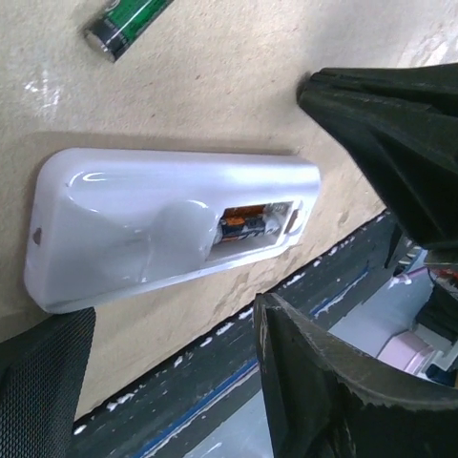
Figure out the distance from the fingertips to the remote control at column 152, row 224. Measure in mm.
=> 37 millimeters in a straight line.
